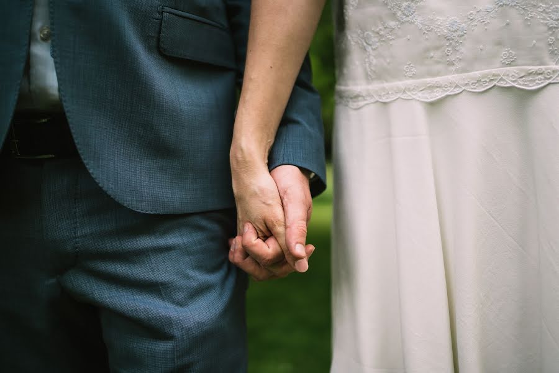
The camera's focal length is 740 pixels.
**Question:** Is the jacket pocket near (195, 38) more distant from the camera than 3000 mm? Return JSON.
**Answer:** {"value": false}

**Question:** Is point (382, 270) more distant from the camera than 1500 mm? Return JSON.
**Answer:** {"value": false}

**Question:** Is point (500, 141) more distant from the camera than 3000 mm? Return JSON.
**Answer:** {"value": false}

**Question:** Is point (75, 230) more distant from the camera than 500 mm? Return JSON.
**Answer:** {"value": true}

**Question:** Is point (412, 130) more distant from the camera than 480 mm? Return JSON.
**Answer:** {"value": true}

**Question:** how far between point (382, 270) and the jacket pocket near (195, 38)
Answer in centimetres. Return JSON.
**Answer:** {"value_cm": 47.0}

